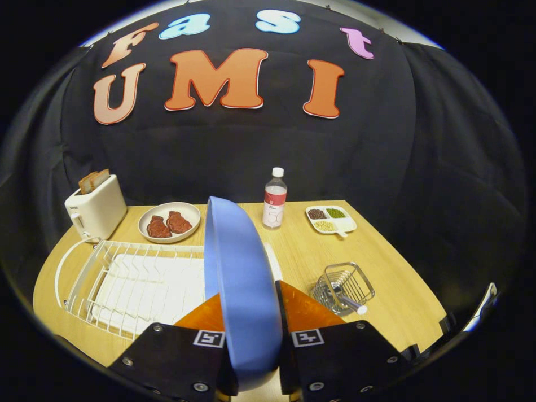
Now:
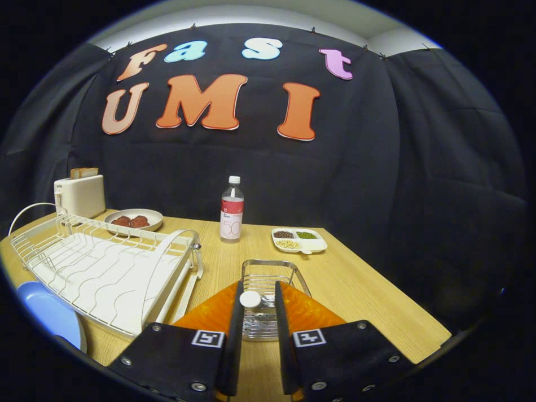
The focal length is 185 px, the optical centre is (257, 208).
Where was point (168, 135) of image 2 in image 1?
[182, 117]
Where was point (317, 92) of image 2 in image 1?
[341, 71]
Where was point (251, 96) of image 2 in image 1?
[273, 73]
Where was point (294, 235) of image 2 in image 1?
[326, 213]
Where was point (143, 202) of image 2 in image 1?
[162, 191]
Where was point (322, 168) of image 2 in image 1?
[345, 146]
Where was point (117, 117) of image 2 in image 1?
[112, 105]
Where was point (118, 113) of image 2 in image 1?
[113, 100]
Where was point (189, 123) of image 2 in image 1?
[206, 103]
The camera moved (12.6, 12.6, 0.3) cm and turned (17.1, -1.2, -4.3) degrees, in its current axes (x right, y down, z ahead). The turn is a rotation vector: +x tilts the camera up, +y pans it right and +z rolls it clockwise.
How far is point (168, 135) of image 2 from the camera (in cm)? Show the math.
Same point in image 1: (182, 117)
Lens distortion: too large to triangulate
Depth by eye ≈ 62.2 cm
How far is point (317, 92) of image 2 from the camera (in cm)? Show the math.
Same point in image 1: (341, 71)
Lens distortion: too large to triangulate
Depth by eye ≈ 61.5 cm
